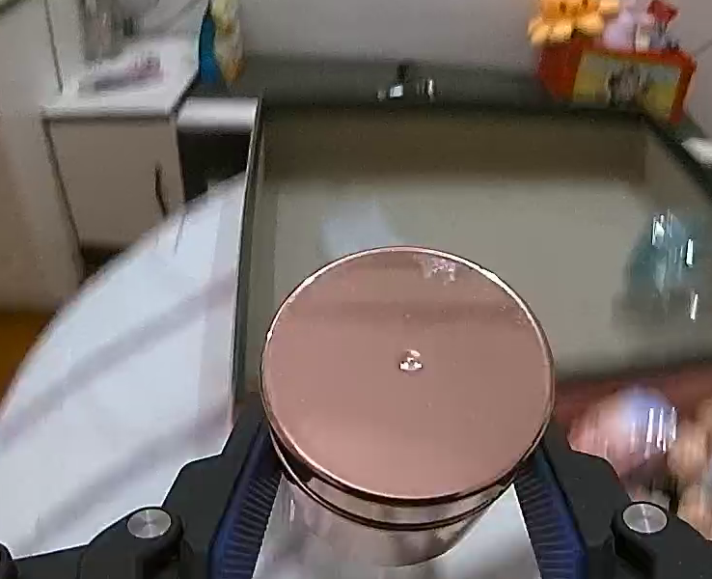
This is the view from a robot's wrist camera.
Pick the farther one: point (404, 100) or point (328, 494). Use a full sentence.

Of point (404, 100) and point (328, 494), the more distant from the viewpoint is point (404, 100).

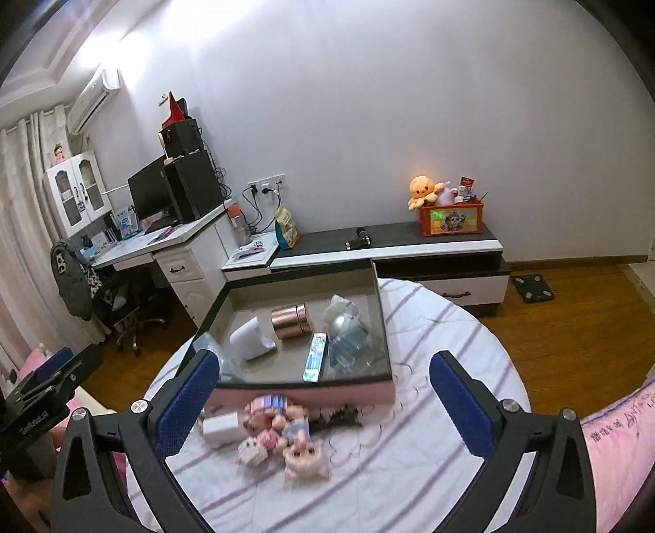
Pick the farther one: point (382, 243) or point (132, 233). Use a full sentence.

Of point (382, 243) and point (132, 233), the more distant from the viewpoint is point (132, 233).

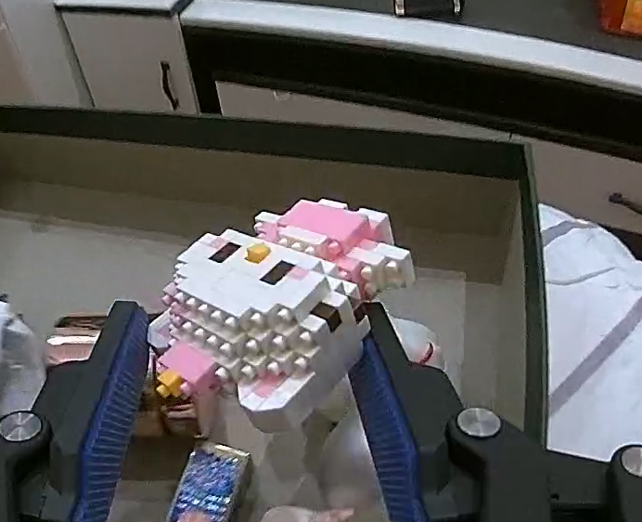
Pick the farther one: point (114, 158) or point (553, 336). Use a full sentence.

Of point (114, 158) and point (553, 336), the more distant from the viewpoint is point (114, 158).

